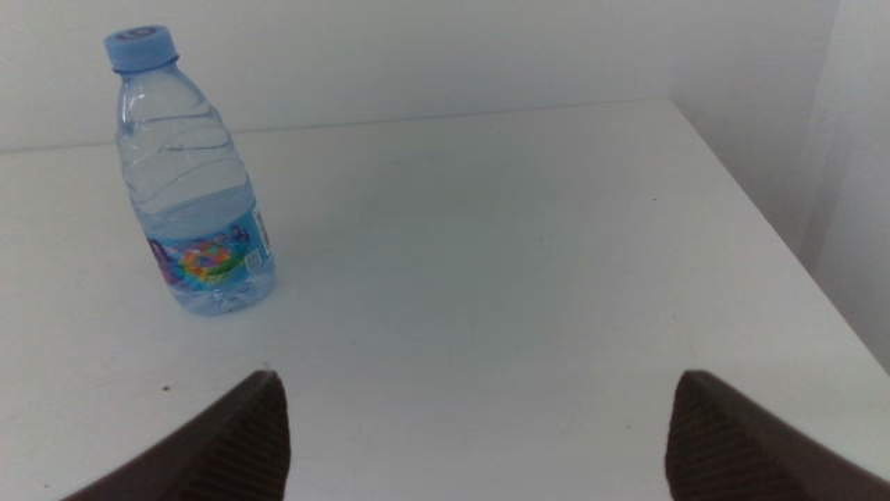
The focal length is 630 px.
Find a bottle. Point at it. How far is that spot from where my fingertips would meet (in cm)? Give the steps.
Where the fingertips would meet: pixel (474, 423), depth ≈ 11.9 cm
Bottle: pixel (187, 180), depth ≈ 33.5 cm
Forward = object depth - fingertip depth = 33.5 - 11.9 = 21.6 cm
Right of the fingertips ≈ -14.0 cm
Down from the fingertips ≈ -7.1 cm
Distance = sqrt(forward^2 + right^2 + down^2) = sqrt(21.6^2 + (-14.0)^2 + (-7.1)^2) = 26.7 cm
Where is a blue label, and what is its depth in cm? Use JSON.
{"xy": [209, 262], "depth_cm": 35.8}
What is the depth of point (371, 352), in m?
0.348
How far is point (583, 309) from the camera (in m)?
0.366
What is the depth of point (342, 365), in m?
0.342
